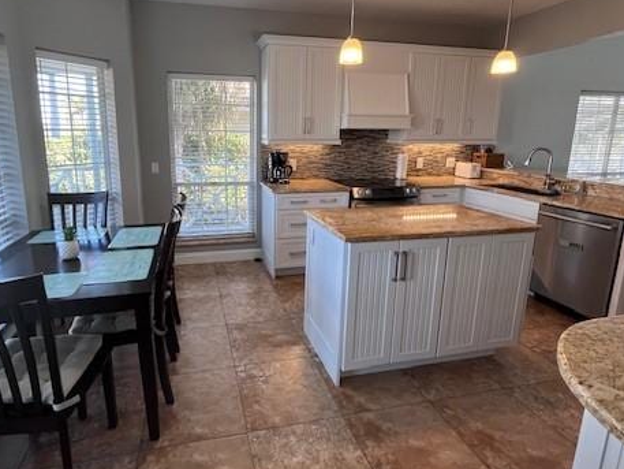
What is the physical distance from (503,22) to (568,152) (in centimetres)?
182

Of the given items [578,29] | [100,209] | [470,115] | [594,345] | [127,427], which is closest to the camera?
[594,345]

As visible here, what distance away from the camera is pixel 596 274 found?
305cm

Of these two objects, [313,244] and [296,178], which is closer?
[313,244]

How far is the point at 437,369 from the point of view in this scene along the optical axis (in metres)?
2.52

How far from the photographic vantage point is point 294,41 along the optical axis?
341 cm

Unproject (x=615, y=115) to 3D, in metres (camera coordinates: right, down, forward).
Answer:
(3.67, -1.49, 4.86)

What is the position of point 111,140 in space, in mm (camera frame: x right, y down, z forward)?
(-1769, -828, 2965)

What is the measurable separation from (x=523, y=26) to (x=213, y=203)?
3.89 metres

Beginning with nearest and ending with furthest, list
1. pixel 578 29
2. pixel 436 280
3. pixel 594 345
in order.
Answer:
pixel 594 345 → pixel 436 280 → pixel 578 29

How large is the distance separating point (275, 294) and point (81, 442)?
6.15 ft

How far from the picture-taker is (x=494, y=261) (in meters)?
2.31

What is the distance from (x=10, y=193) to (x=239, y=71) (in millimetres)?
2366

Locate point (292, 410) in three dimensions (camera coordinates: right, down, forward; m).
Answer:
(-0.12, 0.93, 2.08)

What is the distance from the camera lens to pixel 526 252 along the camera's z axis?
2358mm

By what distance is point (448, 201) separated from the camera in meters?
4.17

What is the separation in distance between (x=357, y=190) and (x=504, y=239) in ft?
5.30

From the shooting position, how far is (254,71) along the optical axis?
368cm

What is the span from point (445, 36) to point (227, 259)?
3.62m

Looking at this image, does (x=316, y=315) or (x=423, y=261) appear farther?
(x=316, y=315)

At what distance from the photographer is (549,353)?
2.81m

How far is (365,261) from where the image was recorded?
2033 millimetres

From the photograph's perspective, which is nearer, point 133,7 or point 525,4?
point 133,7
